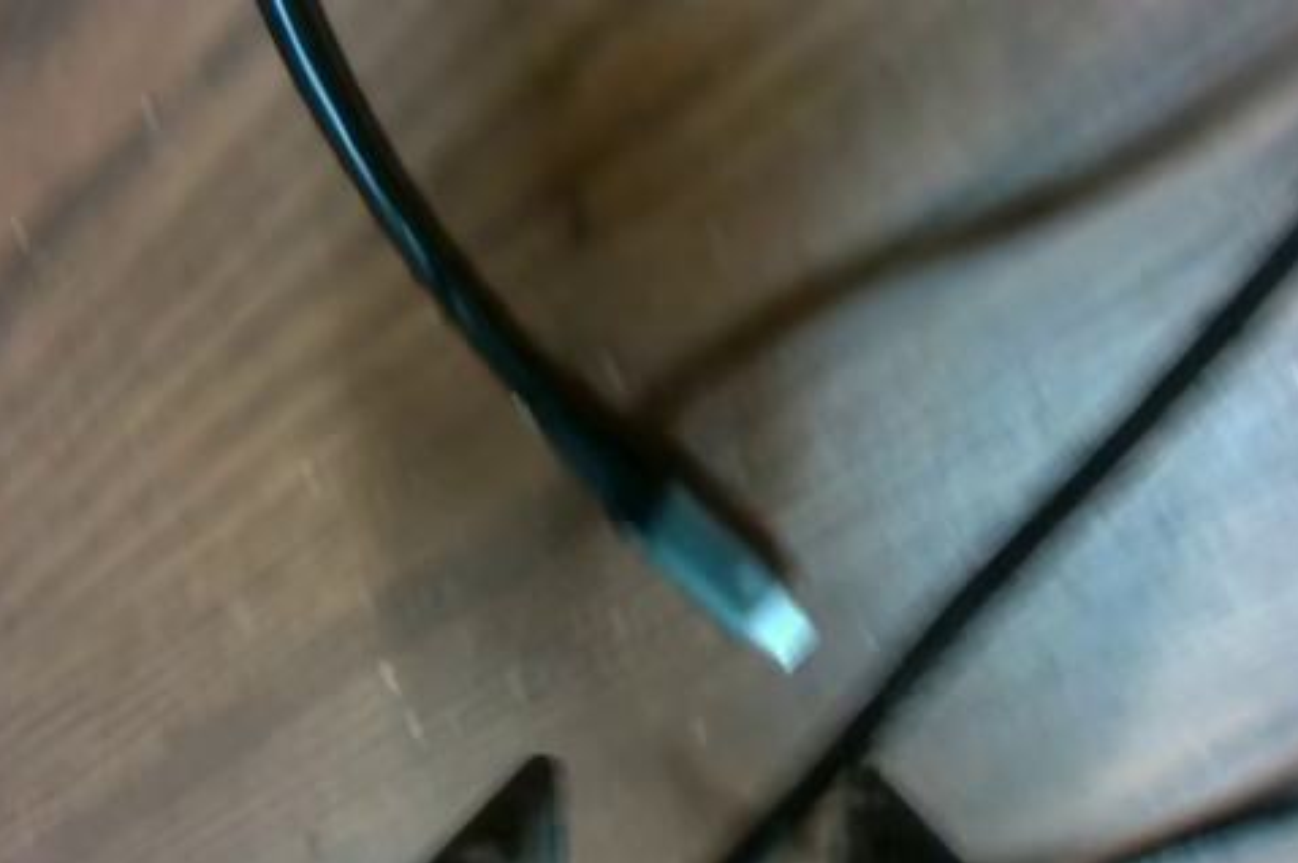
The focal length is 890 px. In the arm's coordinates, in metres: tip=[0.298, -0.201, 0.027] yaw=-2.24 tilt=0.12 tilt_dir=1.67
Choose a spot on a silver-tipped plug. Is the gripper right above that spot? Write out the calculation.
Silver-tipped plug: pixel (720, 571)
Going straight down, the gripper lands at: (722, 611)
Offset right in the picture ≈ -0.001 m
Offset up in the picture ≈ 0.007 m
Picture right, in the arm's axes = (cos(yaw), sin(yaw)) = (cos(-2.24), sin(-2.24)) = (-0.620, -0.784)
Picture up, in the arm's axes = (-sin(yaw), cos(yaw)) = (0.784, -0.620)
Move = offset right * picture right + offset up * picture up = -0.001 * (-0.620, -0.784) + 0.007 * (0.784, -0.620) = (0.006, -0.004) m
Goal = tip + move = (0.298, -0.201) + (0.006, -0.004) = (0.304, -0.205) m
Length of the move = sqrt(0.006^2 + (-0.004)^2) = 0.007 m
Lined up (within 0.02 m)? 0.007 < 0.02, so yes
